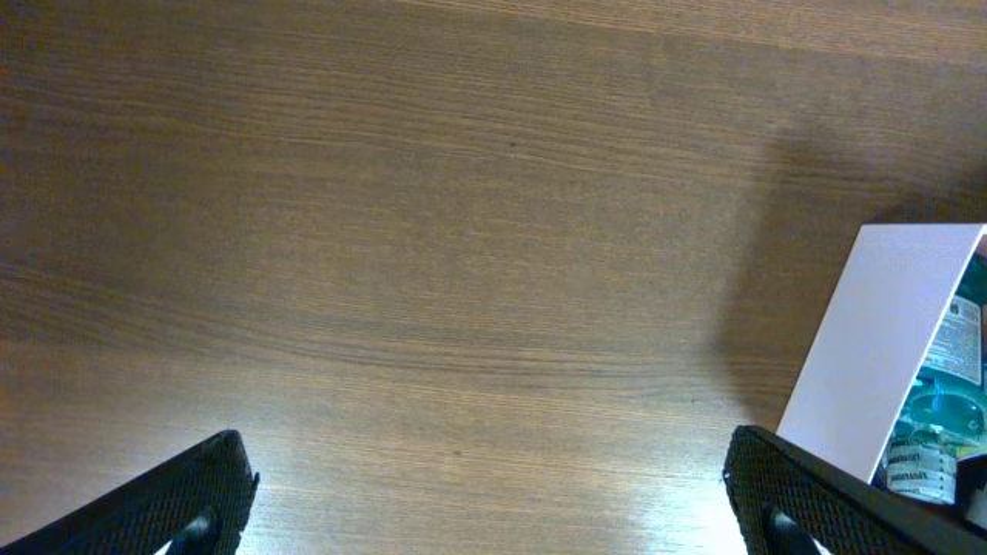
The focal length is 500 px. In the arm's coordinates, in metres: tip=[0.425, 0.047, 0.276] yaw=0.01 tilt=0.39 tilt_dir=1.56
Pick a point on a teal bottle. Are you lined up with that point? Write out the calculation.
Teal bottle: at (941, 433)
Going straight down, the gripper lands at: (491, 296)
Error right in the picture ~ 0.283 m
Error up in the picture ~ -0.075 m
Picture right, in the arm's axes = (cos(yaw), sin(yaw)) = (cos(0.01), sin(0.01)) = (1.000, 0.010)
Picture up, in the arm's axes = (-sin(yaw), cos(yaw)) = (-0.010, 1.000)
Move = error right * picture right + error up * picture up = 0.283 * (1.000, 0.010) + (-0.075) * (-0.010, 1.000) = (0.284, -0.072) m
Target = tip + move = (0.425, 0.047) + (0.284, -0.072) = (0.709, -0.025) m
Distance to move = sqrt(0.284**2 + (-0.072)**2) = 0.293 m
Lined up (within 0.02 m)? 0.293 >= 0.02, so no
